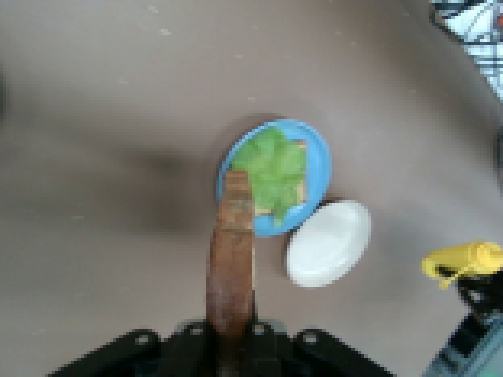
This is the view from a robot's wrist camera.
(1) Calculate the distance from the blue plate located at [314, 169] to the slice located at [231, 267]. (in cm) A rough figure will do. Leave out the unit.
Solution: 42
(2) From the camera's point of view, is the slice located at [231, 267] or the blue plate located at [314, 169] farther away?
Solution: blue plate
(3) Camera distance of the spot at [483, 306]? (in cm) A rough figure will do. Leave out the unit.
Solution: 51
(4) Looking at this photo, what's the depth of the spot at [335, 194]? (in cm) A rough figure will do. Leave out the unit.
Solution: 59
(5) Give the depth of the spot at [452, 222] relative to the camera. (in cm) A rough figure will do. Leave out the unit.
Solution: 81
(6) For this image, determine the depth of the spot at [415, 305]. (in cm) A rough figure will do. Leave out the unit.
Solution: 92
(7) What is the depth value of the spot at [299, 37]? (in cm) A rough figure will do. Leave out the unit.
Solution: 43
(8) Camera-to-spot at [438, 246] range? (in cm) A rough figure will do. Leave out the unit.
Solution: 83
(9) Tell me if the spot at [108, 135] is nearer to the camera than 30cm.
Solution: no
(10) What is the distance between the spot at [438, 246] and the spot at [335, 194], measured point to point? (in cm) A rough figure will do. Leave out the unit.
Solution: 45
